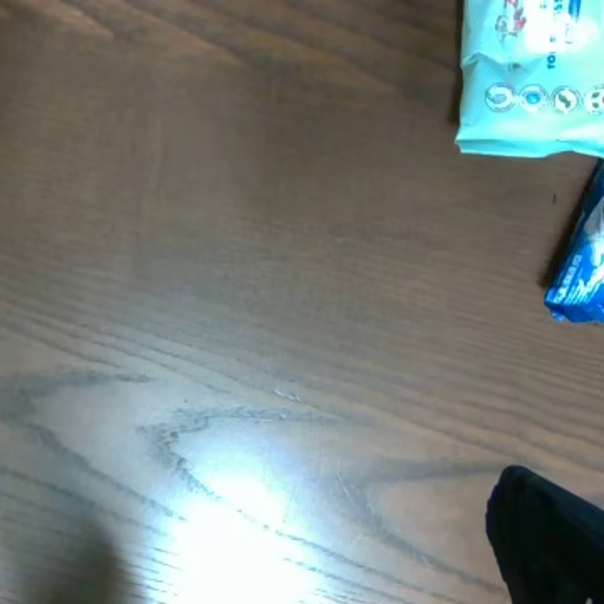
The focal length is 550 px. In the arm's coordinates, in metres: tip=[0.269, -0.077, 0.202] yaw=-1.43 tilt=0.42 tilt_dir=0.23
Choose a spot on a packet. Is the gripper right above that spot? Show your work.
Packet: pixel (541, 47)
Spot straight below the gripper: (236, 349)
Gap right in the picture ~ 0.144 m
Gap up in the picture ~ 0.150 m
Picture right, in the arm's axes = (cos(yaw), sin(yaw)) = (cos(-1.43), sin(-1.43)) = (0.140, -0.990)
Picture up, in the arm's axes = (-sin(yaw), cos(yaw)) = (0.990, 0.140)
Move = gap right * picture right + gap up * picture up = 0.144 * (0.140, -0.990) + 0.150 * (0.990, 0.140) = (0.169, -0.122) m
Goal = tip + move = (0.269, -0.077) + (0.169, -0.122) = (0.438, -0.199) m
Distance to move = sqrt(0.169**2 + (-0.122)**2) = 0.208 m
Lined up (within 0.02 m)? 0.208 >= 0.02, so no
